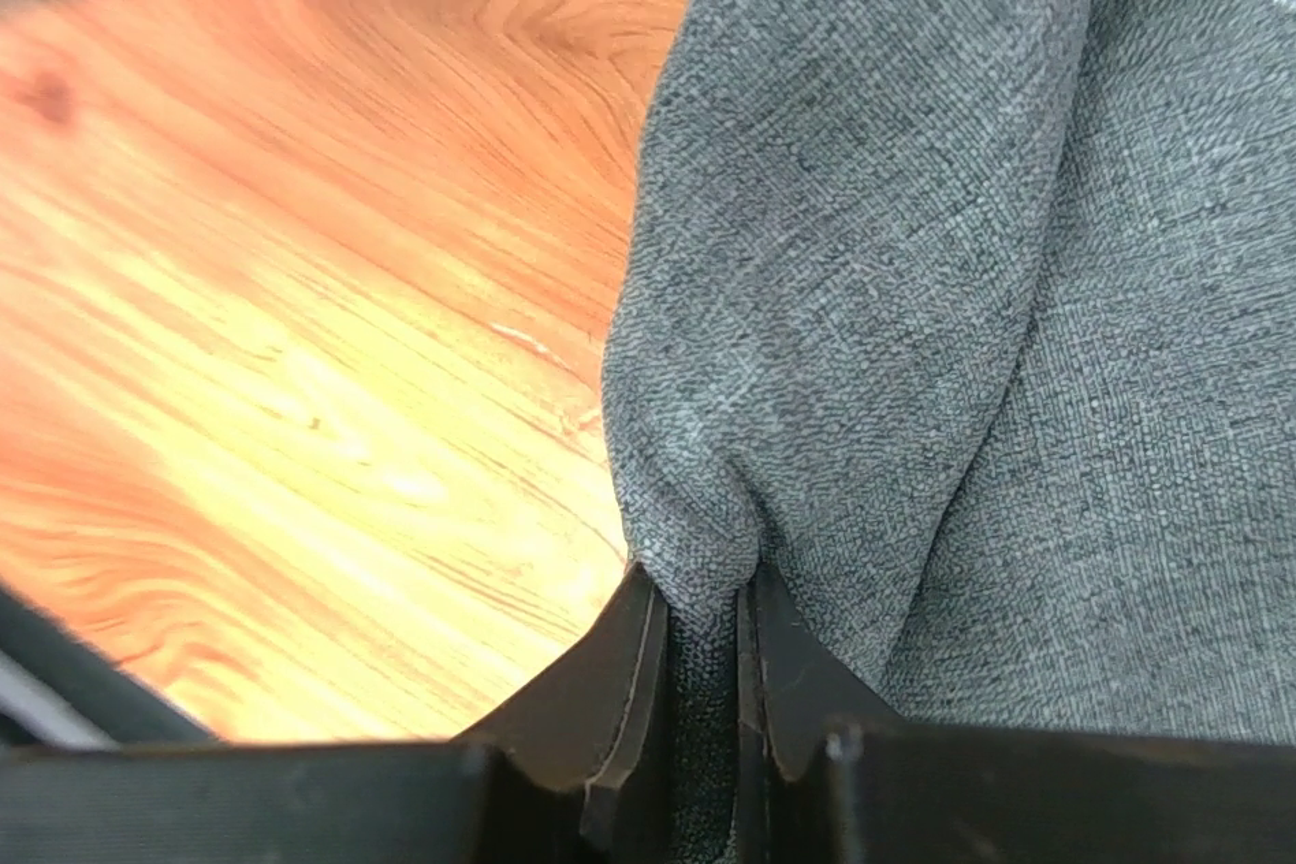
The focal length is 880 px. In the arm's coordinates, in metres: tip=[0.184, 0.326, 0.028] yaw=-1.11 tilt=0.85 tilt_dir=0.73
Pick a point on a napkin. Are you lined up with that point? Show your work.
Napkin: at (1109, 410)
Spot straight below the gripper: (721, 574)
Offset right in the picture: about 0.065 m
Offset up in the picture: about 0.029 m
Picture right, in the arm's axes = (cos(yaw), sin(yaw)) = (cos(-1.11), sin(-1.11)) = (0.445, -0.896)
Picture up, in the arm's axes = (-sin(yaw), cos(yaw)) = (0.896, 0.445)
Move = offset right * picture right + offset up * picture up = 0.065 * (0.445, -0.896) + 0.029 * (0.896, 0.445) = (0.055, -0.045) m
Goal = tip + move = (0.184, 0.326) + (0.055, -0.045) = (0.239, 0.281) m
Distance to move = sqrt(0.055^2 + (-0.045)^2) = 0.071 m
Lined up (within 0.02 m)? 0.071 >= 0.02, so no
